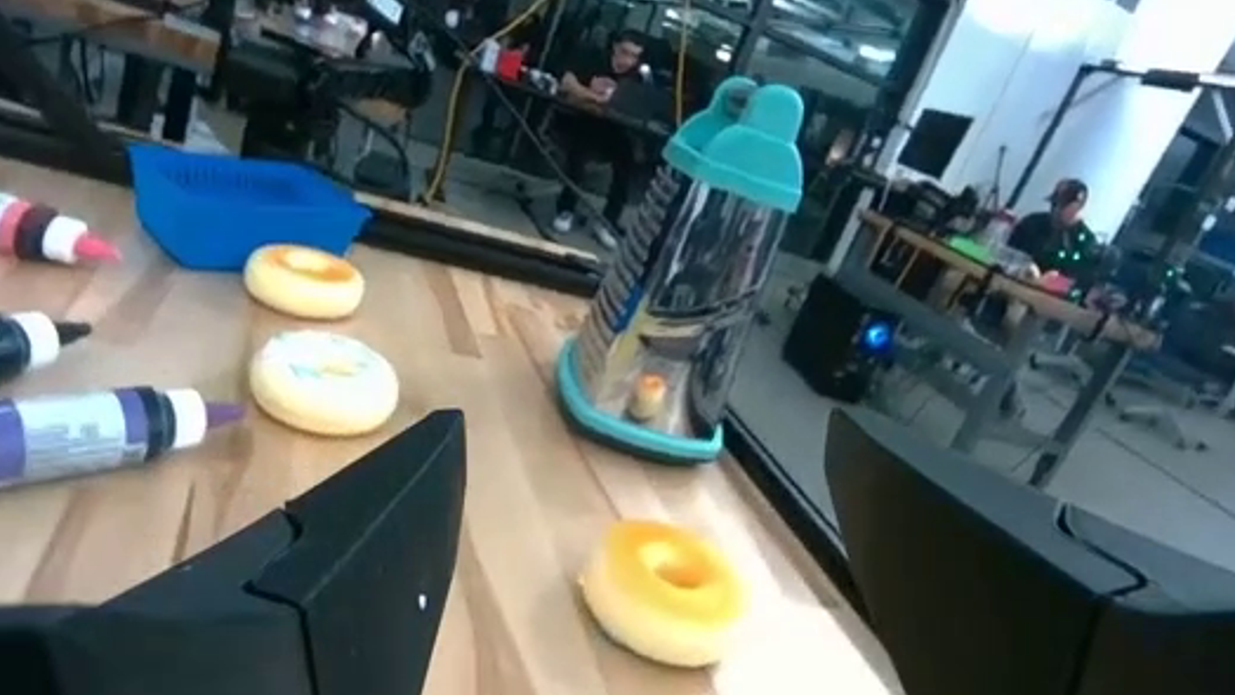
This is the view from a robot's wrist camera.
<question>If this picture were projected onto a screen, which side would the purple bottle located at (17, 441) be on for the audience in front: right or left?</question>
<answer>left</answer>
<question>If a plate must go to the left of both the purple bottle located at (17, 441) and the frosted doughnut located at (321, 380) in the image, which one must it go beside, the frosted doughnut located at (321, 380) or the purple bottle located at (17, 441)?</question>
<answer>the purple bottle</answer>
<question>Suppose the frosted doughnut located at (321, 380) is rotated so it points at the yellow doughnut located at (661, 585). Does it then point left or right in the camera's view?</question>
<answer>right</answer>
